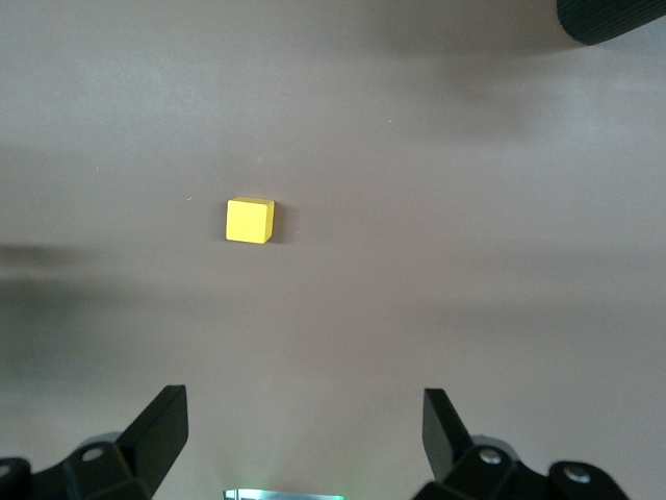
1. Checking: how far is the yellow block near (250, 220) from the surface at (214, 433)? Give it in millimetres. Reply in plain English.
In the real scene, the yellow block near (250, 220) and the surface at (214, 433) are separated by 364 mm, point to point.
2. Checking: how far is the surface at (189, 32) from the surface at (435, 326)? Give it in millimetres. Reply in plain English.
In the real scene, the surface at (189, 32) and the surface at (435, 326) are separated by 499 mm, point to point.
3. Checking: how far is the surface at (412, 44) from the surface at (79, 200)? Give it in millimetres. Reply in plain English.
In the real scene, the surface at (412, 44) and the surface at (79, 200) are separated by 486 mm, point to point.
